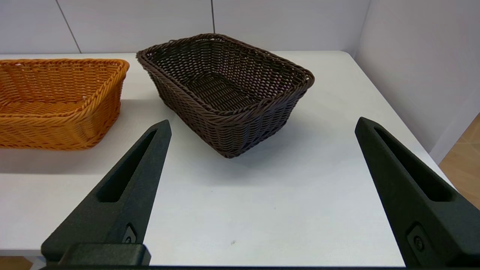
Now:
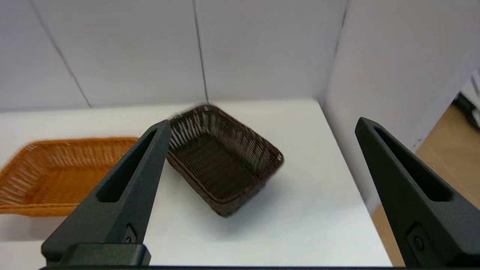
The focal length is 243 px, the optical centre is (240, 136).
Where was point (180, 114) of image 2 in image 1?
[177, 40]
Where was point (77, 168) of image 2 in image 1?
[46, 101]
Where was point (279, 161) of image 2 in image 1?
[307, 80]
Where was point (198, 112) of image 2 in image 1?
[201, 42]
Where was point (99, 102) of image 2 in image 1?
[91, 49]
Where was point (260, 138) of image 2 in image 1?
[278, 60]
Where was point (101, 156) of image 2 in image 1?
[76, 86]
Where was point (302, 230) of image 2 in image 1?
[340, 176]
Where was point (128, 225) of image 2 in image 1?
on the gripper
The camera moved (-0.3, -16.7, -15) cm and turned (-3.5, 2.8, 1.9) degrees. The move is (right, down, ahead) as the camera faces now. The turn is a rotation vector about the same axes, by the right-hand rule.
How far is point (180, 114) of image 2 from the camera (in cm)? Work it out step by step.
In image 1: (177, 40)
Lens distortion: small
Corrected for the turn = (177, 40) rotated by (3.5, -2.8, -1.9) degrees = (159, 23)
Shift in y = 23 - 114 = -91 px
Pixels from centre = 23 - 136 = -113 px
Depth = (focal length * move down - pixels from centre * move ahead) / shift = (243 * (-16.7) - (-113) * (-15)) / (-91) = (-4058.1 - 1695) / (-91) = -5753.1 / (-91) = 63.2 cm
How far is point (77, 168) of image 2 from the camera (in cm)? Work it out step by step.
In image 1: (46, 101)
Lens distortion: small
Corrected for the turn = (46, 101) rotated by (3.5, -2.8, -1.9) degrees = (22, 91)
Shift in y = 91 - 168 = -77 px
Pixels from centre = 91 - 136 = -45 px
Depth = (focal length * move down - pixels from centre * move ahead) / shift = (243 * (-16.7) - (-45) * (-15)) / (-77) = (-4058.1 - 675) / (-77) = -4733.1 / (-77) = 61.5 cm
